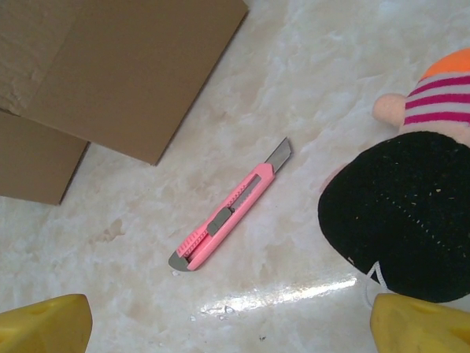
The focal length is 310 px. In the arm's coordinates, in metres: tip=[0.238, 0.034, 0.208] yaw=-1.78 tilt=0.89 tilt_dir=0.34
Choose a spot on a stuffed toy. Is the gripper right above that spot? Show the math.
Stuffed toy: pixel (406, 213)
Going straight down, the gripper lands at: (360, 288)
Offset right in the picture ~ 0.046 m
Offset up in the picture ~ 0.043 m
Picture right, in the arm's axes = (cos(yaw), sin(yaw)) = (cos(-1.78), sin(-1.78)) = (-0.208, -0.978)
Picture up, in the arm's axes = (-sin(yaw), cos(yaw)) = (0.978, -0.208)
Move = offset right * picture right + offset up * picture up = 0.046 * (-0.208, -0.978) + 0.043 * (0.978, -0.208) = (0.032, -0.054) m
New position = tip + move = (0.238, 0.034) + (0.032, -0.054) = (0.270, -0.020) m
Length of the move = sqrt(0.032**2 + (-0.054)**2) = 0.063 m
Lined up (within 0.02 m)? 0.063 >= 0.02, so no
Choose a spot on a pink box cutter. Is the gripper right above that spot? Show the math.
Pink box cutter: pixel (225, 219)
Going straight down, the gripper lands at: (360, 288)
Offset right in the picture ~ -0.122 m
Offset up in the picture ~ 0.069 m
Picture right, in the arm's axes = (cos(yaw), sin(yaw)) = (cos(-1.78), sin(-1.78)) = (-0.208, -0.978)
Picture up, in the arm's axes = (-sin(yaw), cos(yaw)) = (0.978, -0.208)
Move = offset right * picture right + offset up * picture up = -0.122 * (-0.208, -0.978) + 0.069 * (0.978, -0.208) = (0.093, 0.105) m
New position = tip + move = (0.238, 0.034) + (0.093, 0.105) = (0.331, 0.139) m
Length of the move = sqrt(0.093**2 + 0.105**2) = 0.140 m
Lined up (within 0.02 m)? 0.140 >= 0.02, so no
